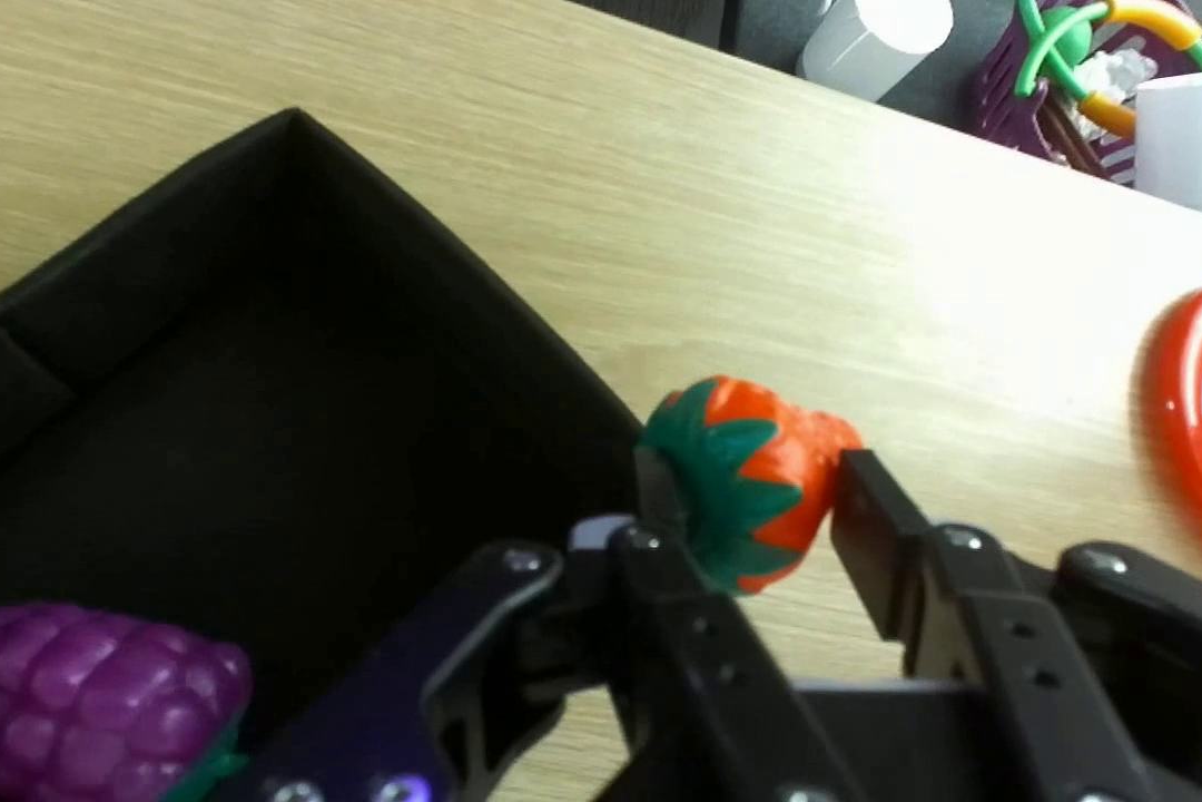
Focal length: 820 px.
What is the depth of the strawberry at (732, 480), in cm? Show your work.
True size ≈ 4.0 cm
Edge pixels: (641, 435), (820, 525)
Size in pixels = sqrt((820 - 641)^2 + (525 - 435)^2) = 200 px
Depth = focal length * true size / size in pixels = 820 * 4.0 / 200 = 16.4 cm
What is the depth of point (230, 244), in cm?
22.1
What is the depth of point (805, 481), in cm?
15.4
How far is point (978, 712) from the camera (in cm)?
9.1
